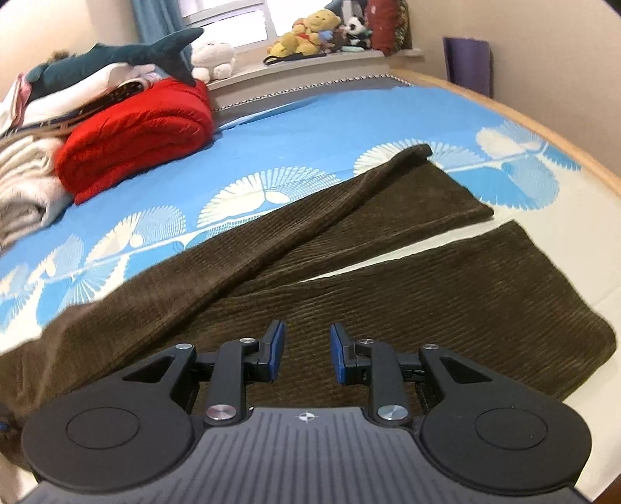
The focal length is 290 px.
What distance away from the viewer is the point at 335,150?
23.97 inches

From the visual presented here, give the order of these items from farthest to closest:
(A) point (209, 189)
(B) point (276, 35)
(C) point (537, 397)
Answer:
1. (B) point (276, 35)
2. (A) point (209, 189)
3. (C) point (537, 397)

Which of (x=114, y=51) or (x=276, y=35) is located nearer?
(x=114, y=51)

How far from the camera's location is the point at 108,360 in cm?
28.9

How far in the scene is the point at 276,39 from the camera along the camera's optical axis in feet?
5.440

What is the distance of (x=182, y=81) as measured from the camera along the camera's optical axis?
82.1 cm

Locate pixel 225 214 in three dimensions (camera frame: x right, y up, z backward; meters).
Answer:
(-0.150, 0.084, -0.505)

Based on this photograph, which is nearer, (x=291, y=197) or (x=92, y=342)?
(x=92, y=342)

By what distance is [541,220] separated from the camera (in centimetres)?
33.2

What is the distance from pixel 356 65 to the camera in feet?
3.690

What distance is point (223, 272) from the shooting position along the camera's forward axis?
1.198 feet

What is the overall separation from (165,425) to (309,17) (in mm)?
1649

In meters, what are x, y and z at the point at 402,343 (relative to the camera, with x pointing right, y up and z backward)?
(0.089, -0.078, -0.258)

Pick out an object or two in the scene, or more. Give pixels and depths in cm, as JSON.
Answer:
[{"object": "folded red blanket", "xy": [136, 135], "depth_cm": 70.5}, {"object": "sheet", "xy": [310, 116], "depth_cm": 83.1}, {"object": "shark plush", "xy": [116, 58], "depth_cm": 67.0}]

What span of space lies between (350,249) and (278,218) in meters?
0.127

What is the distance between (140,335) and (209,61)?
4.280 feet

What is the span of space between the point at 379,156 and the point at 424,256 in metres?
0.306

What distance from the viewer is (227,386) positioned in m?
0.068
